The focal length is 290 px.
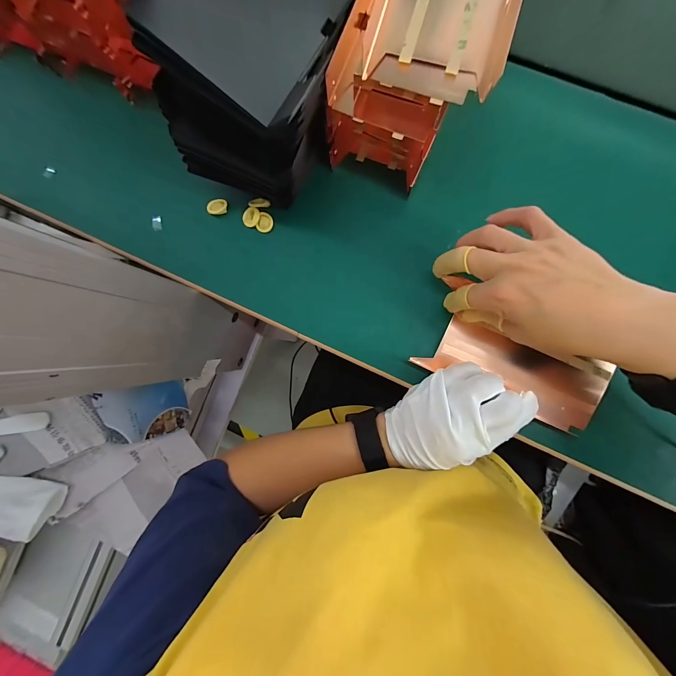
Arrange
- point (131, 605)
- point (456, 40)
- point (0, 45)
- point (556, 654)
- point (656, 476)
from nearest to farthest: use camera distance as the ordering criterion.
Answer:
point (556, 654), point (131, 605), point (456, 40), point (656, 476), point (0, 45)

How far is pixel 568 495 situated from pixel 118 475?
0.88 metres

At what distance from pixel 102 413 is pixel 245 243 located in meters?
0.22

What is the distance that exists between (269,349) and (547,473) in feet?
2.52

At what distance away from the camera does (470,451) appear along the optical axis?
21.9 centimetres

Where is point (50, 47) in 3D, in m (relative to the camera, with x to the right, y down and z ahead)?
(-0.291, -0.294, 0.292)

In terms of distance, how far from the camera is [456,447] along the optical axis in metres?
0.22

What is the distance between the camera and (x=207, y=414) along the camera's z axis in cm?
49.2

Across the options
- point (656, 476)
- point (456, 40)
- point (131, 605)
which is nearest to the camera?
point (131, 605)

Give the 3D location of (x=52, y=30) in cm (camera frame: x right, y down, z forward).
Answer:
(-27.8, -29.9, 28.1)

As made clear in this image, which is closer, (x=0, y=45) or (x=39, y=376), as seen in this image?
(x=39, y=376)

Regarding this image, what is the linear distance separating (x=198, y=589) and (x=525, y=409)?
26.2 centimetres

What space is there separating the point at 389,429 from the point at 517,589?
13.4 centimetres

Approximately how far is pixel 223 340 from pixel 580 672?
396 millimetres

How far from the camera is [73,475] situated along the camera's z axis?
350mm

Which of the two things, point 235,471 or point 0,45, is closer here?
point 235,471

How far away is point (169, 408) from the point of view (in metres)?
0.34

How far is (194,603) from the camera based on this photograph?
171mm

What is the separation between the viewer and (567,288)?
0.18 m

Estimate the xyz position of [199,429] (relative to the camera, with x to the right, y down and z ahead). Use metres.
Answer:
(-0.231, 0.152, 0.482)

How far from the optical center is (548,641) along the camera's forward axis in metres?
0.14

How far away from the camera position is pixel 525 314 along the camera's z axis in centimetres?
18.7

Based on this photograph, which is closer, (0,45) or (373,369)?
(373,369)
